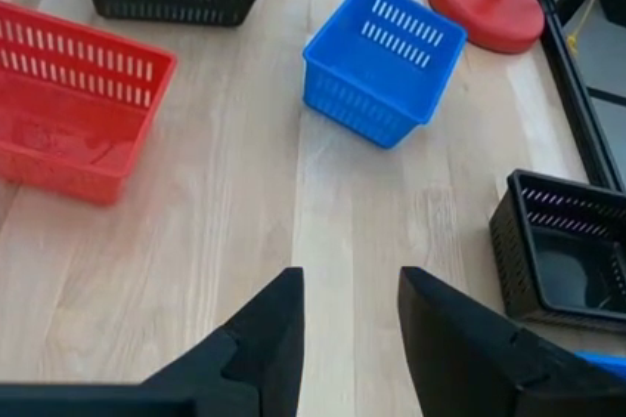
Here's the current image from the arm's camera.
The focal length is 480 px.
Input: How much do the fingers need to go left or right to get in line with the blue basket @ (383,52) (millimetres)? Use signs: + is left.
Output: -69
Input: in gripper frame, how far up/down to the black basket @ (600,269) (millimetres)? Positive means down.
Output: 135
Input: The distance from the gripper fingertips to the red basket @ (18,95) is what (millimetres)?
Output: 339
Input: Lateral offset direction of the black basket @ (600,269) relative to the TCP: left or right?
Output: right
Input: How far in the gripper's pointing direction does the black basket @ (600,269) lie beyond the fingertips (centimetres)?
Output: 26.0
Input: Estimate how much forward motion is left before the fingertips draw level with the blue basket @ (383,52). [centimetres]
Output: 42.0
